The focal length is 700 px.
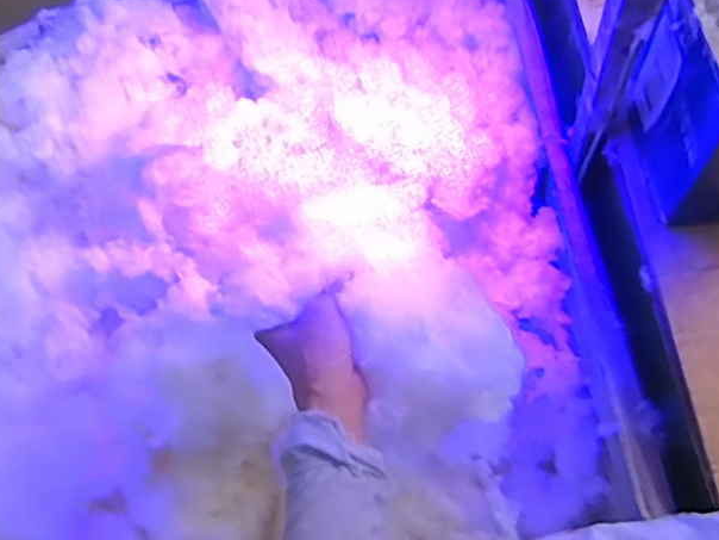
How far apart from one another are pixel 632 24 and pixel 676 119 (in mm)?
106

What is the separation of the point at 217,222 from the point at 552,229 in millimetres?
490

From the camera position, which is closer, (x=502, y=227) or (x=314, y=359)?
(x=314, y=359)

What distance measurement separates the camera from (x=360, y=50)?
1015 mm

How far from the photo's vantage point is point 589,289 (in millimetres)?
735

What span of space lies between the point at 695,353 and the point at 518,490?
0.856 ft

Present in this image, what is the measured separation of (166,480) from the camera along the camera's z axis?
86.8 centimetres

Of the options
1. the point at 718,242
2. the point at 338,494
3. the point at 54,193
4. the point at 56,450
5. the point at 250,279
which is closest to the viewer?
the point at 338,494

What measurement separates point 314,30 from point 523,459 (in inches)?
26.46

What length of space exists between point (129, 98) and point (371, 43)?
34.1 cm

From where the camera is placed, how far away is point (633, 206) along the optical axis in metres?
0.685

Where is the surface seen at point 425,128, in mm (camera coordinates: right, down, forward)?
(86, -179, 856)

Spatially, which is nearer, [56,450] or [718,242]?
[718,242]

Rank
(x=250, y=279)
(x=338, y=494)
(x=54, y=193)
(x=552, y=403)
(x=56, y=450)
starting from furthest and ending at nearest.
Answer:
(x=54, y=193) > (x=56, y=450) > (x=552, y=403) > (x=250, y=279) > (x=338, y=494)

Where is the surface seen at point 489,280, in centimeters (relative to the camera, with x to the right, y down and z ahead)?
(17.0, 1.1, 88.3)

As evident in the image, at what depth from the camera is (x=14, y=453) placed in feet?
2.857

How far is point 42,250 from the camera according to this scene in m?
0.906

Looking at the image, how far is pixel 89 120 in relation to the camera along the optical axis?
3.124 feet

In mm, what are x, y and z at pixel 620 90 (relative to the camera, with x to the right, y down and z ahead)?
(249, -171, 620)

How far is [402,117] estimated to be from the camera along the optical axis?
86.5cm

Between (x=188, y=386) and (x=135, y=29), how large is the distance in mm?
508

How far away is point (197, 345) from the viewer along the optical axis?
813 mm
